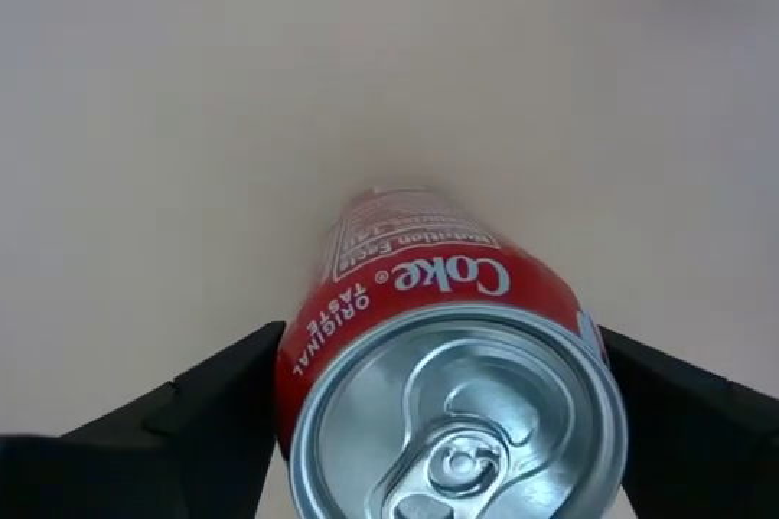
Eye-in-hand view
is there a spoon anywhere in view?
No, there's no spoon in view.

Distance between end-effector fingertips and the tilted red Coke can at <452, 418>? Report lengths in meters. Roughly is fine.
About 0.04 m.

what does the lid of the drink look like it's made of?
It looks like shiny metal, probably aluminum.

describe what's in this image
A red Coke can with a silver top is held between two black gripper fingers in front of a plain, pale surface.

